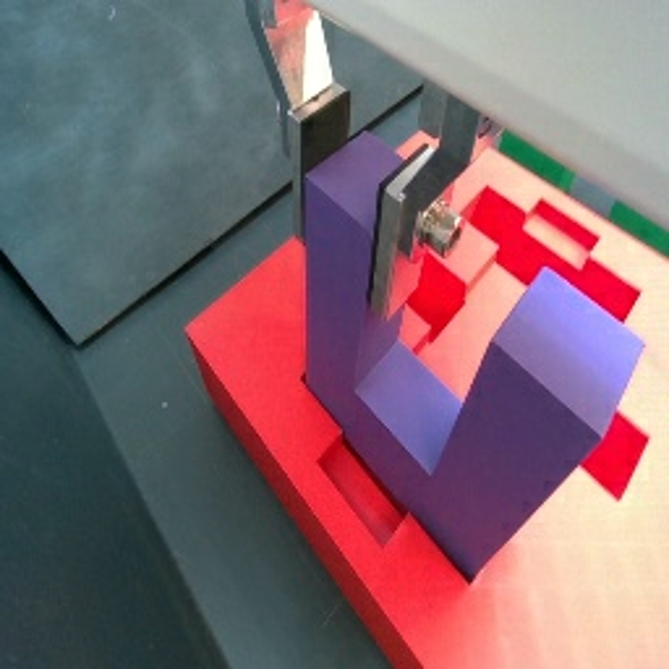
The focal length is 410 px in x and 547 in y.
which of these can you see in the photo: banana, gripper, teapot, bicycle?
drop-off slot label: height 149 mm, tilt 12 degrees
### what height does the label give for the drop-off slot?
the label gives a height of 149 mm.

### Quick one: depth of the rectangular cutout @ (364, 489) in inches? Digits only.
7.7

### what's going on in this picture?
a metal gripper is holding one arm of a purple u-shaped block that sits on a red board with cutouts in it.

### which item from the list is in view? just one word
gripper

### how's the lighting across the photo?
uneven, with a washed-out bright area at lower right

